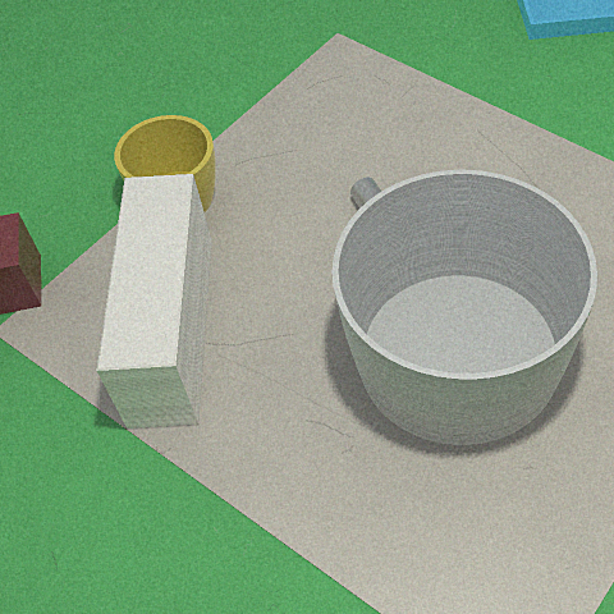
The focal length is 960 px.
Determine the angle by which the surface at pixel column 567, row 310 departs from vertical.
about 7°

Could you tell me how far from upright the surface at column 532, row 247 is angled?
about 6°

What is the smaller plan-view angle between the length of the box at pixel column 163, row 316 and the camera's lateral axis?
about 90°

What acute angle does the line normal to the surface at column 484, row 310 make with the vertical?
about 0°

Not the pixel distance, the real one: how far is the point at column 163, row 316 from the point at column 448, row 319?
about 133 millimeters

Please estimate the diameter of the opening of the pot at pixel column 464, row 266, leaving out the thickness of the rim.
about 102 millimeters

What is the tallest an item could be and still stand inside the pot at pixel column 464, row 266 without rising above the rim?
about 65 millimeters

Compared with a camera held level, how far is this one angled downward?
about 54°

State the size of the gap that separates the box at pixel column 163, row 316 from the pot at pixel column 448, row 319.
about 66 millimeters

